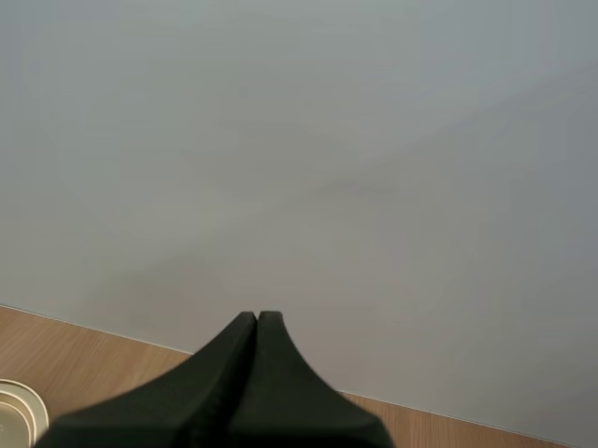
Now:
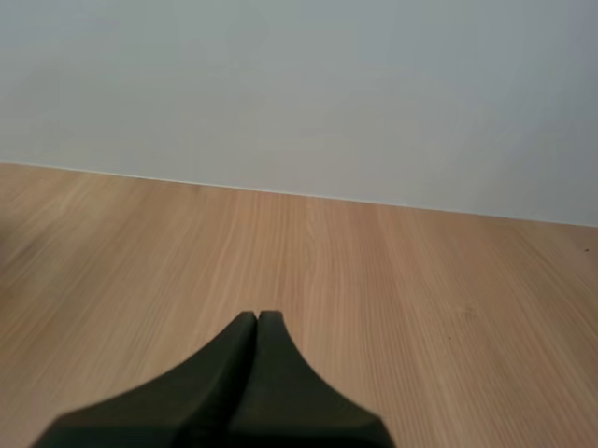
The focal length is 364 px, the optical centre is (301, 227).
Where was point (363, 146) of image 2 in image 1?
[400, 369]
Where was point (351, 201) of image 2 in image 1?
[387, 402]
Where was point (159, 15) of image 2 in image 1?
[219, 263]
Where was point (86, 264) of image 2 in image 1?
out of view
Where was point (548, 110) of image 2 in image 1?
out of view
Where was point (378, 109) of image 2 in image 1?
[417, 348]
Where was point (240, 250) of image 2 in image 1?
out of view
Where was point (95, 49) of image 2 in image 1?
[165, 276]
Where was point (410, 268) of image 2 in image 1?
out of view
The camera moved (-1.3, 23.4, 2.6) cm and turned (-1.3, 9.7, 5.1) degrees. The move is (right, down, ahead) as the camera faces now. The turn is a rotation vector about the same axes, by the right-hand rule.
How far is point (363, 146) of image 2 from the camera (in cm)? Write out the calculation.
Same point in image 1: (400, 369)
Lens distortion: small
Without the rotation = (400, 369) rotated by (1.3, -9.7, -5.1) degrees = (347, 349)
Parallax in y = 349 − 146 = 203 px
Pixels from centre = 349 − 227 = 122 px
Depth = (focal length × move down − pixels from centre × move ahead) / parallax = (364 × 23.4 − 122 × 2.6) / 203 = (8517.6 − 317.2) / 203 = 8200.4 / 203 = 40.4 cm
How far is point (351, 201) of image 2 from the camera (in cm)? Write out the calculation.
Same point in image 1: (387, 402)
Lens distortion: small
Without the rotation = (387, 402) rotated by (1.3, -9.7, -5.1) degrees = (338, 382)
Parallax in y = 382 − 201 = 181 px
Pixels from centre = 382 − 227 = 155 px
Depth = (focal length × move down − pixels from centre × move ahead) / parallax = (364 × 23.4 − 155 × 2.6) / 181 = (8517.6 − 403) / 181 = 8114.6 / 181 = 44.8 cm
